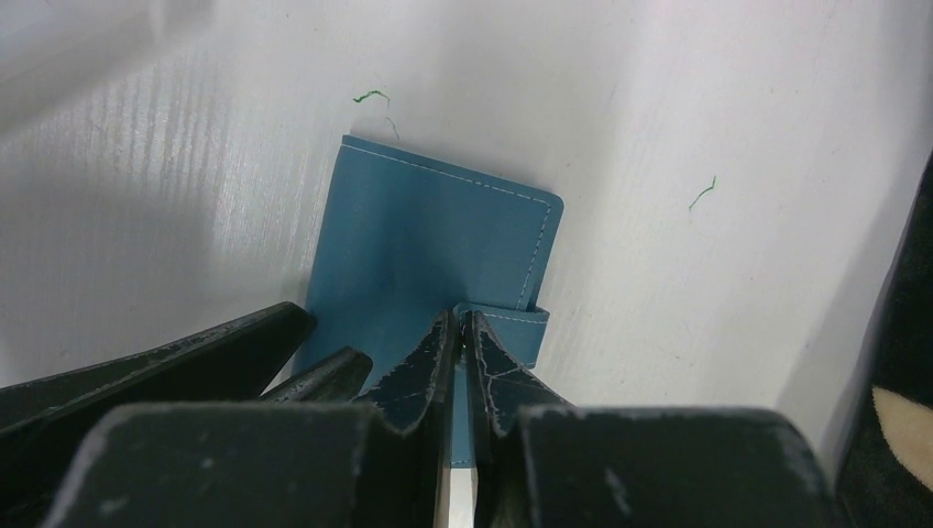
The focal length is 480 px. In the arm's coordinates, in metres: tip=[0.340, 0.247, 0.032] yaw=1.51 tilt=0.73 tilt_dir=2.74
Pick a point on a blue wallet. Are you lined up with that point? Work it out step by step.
Blue wallet: at (436, 242)
Where the gripper would land, going straight down: (448, 306)
Gap right in the image ≈ -0.003 m
Gap up in the image ≈ 0.022 m
Image right, in the arm's axes = (cos(yaw), sin(yaw)) = (cos(1.51), sin(1.51)) = (0.061, 0.998)
Image up, in the arm's axes = (-sin(yaw), cos(yaw)) = (-0.998, 0.061)
Move = gap right × image right + gap up × image up = -0.003 × (0.061, 0.998) + 0.022 × (-0.998, 0.061) = (-0.022, -0.002) m
New position = tip + move = (0.340, 0.247) + (-0.022, -0.002) = (0.318, 0.245) m
Distance to move = √((-0.022)² + (-0.002)²) = 0.022 m
Lined up (within 0.02 m)? 0.022 ≥ 0.02, so no
